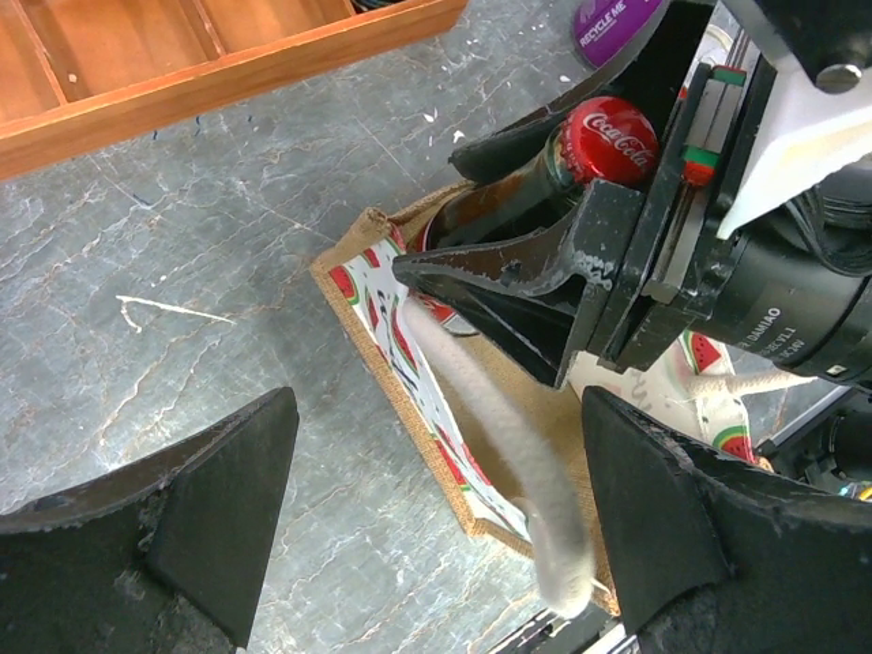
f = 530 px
Lining my fingers up with the bottle at <606, 142> takes a sideways move of 0.05m right.
The sideways correction needed to align the end effector with the purple can is 0.13m right.
